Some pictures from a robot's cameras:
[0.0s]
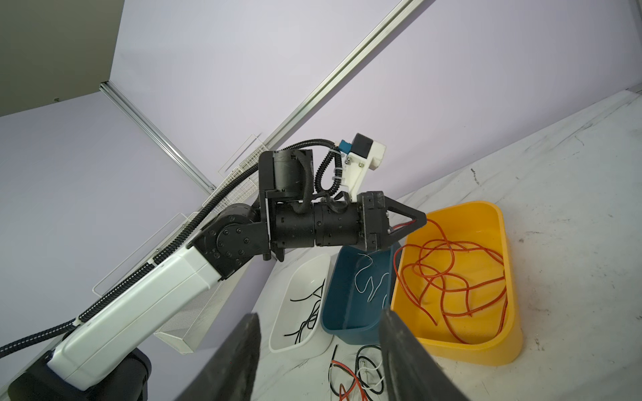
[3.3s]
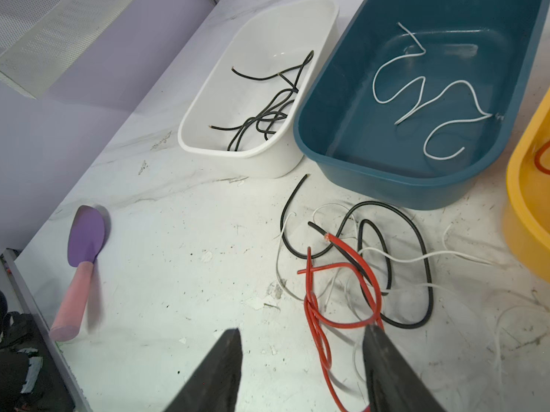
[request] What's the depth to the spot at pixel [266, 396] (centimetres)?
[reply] ~20.7 centimetres
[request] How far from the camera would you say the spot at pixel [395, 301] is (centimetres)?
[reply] ~19.1 centimetres
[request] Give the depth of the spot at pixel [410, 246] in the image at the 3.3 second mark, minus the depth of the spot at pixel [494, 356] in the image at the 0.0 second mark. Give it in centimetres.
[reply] -5.9 centimetres
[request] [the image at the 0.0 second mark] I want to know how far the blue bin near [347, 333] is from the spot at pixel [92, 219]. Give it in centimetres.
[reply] ~80.0 centimetres
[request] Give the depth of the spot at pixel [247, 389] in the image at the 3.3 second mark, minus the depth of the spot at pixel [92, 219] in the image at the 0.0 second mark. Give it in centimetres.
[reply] -46.3 centimetres
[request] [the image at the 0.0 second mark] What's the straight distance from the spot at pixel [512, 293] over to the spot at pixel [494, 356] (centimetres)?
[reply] ~7.2 centimetres
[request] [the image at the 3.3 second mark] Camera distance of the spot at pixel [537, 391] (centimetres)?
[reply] ~13.7 centimetres
